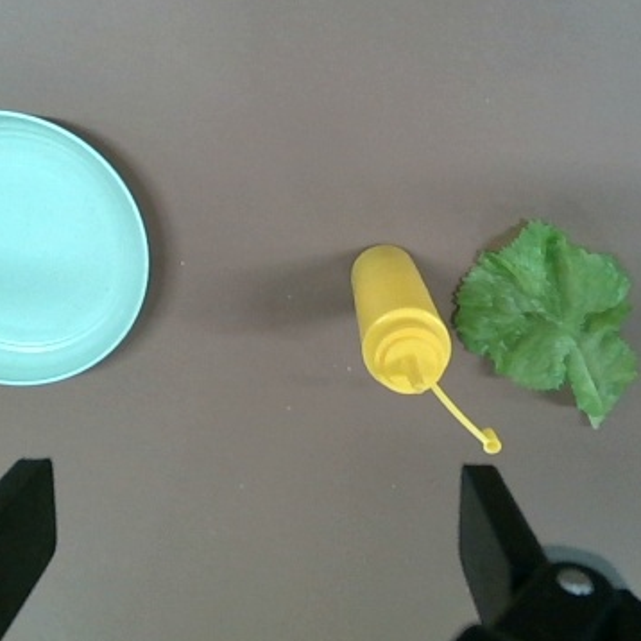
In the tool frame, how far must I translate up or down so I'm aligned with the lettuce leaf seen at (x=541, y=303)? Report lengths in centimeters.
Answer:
down 3.4 cm
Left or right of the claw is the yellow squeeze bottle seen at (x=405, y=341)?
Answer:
right
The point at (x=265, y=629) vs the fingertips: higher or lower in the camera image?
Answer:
lower
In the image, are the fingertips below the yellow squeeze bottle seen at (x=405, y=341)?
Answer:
yes
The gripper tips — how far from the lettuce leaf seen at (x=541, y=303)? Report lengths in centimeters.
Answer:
approximately 38.0 cm
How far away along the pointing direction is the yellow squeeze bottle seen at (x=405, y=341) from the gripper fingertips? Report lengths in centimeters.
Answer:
approximately 19.4 cm
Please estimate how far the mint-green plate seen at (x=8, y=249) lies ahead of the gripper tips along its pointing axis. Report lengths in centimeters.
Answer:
approximately 33.5 cm
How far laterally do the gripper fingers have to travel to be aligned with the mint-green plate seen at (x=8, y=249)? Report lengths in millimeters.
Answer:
left 201 mm
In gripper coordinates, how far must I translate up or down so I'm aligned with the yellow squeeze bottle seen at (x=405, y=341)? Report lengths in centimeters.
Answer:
down 2.2 cm
